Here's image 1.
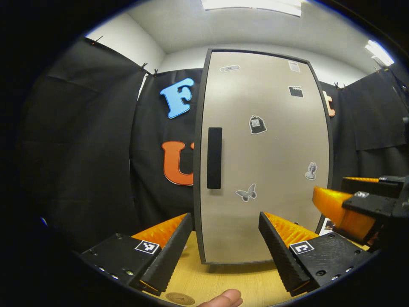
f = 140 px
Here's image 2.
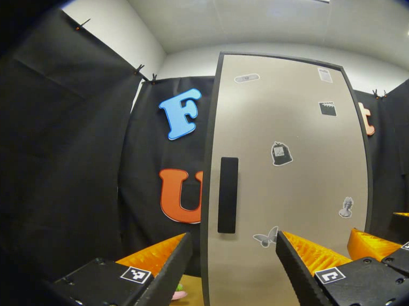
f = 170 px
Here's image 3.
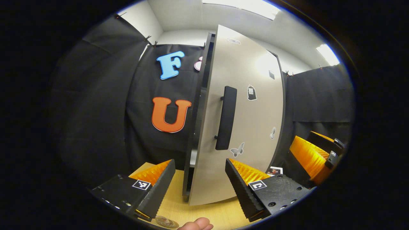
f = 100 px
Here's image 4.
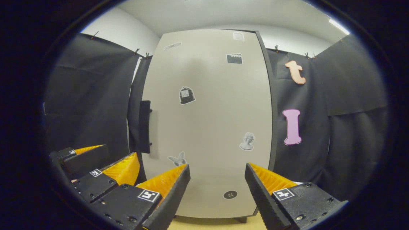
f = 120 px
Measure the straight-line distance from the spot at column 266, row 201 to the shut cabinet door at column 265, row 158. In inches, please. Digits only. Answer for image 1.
4.6
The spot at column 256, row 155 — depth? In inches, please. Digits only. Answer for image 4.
8.1
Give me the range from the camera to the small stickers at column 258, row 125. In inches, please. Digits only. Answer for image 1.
11.7
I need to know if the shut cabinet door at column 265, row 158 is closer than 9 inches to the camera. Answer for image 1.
no
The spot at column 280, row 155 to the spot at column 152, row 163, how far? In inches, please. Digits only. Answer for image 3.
51.0
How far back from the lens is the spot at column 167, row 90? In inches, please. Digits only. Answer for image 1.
35.7
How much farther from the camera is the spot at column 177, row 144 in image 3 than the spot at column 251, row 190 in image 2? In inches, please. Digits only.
16.4
